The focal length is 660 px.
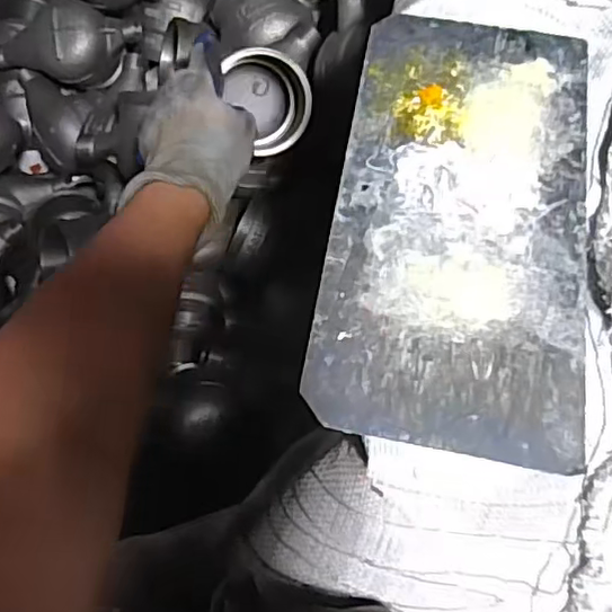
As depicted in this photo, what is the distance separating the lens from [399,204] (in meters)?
0.326

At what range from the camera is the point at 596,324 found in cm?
30.6

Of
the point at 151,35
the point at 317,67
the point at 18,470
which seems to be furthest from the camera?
the point at 151,35

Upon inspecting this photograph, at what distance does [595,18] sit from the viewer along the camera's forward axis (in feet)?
1.190

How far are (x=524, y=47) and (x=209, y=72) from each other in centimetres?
19.8

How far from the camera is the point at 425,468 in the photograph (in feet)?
0.935

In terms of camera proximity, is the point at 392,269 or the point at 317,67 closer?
the point at 392,269

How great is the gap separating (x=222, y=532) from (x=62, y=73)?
19.04 inches

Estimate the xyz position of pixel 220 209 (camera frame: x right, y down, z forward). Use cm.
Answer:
(-5.3, -6.0, 39.7)

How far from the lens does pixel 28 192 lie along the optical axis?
2.166 ft

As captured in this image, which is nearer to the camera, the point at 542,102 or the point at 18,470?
the point at 18,470

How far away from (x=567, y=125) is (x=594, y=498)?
182 mm

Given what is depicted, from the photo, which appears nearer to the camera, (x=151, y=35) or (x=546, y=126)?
(x=546, y=126)

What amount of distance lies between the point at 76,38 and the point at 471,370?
53.1 cm

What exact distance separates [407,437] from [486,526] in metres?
0.056

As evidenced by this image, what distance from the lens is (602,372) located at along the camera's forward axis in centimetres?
29.9

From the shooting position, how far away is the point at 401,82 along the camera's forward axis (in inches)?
13.88

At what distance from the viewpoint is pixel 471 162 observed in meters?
0.333

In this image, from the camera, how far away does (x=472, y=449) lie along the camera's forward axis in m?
0.285

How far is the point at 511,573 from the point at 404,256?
15.3cm

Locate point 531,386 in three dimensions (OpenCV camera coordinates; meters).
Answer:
(0.096, 0.033, 0.295)

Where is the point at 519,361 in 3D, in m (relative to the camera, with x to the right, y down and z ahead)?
(0.092, 0.023, 0.298)

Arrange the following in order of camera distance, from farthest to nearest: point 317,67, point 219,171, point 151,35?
point 151,35 → point 317,67 → point 219,171
